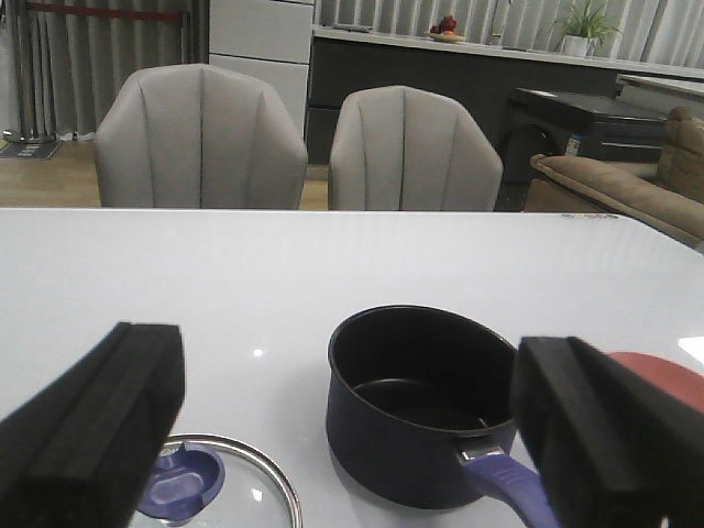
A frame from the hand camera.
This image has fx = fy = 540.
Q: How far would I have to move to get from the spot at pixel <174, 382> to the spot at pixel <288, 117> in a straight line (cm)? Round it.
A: 129 centimetres
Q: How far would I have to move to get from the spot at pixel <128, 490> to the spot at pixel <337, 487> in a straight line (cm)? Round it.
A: 38 centimetres
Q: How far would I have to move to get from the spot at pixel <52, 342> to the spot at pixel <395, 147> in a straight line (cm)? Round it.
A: 104 centimetres
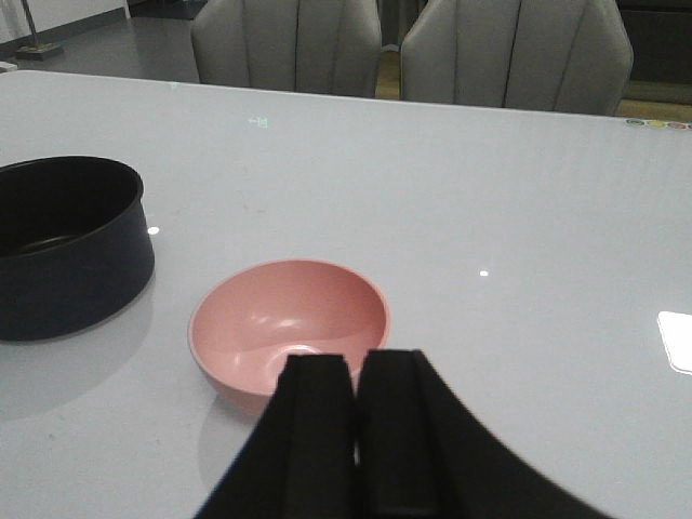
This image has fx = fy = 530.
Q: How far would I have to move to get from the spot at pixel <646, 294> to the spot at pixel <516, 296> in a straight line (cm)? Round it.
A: 11 centimetres
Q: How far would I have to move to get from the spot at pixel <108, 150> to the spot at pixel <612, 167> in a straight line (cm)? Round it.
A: 66 centimetres
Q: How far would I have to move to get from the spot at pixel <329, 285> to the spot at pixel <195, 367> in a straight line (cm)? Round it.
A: 12 centimetres
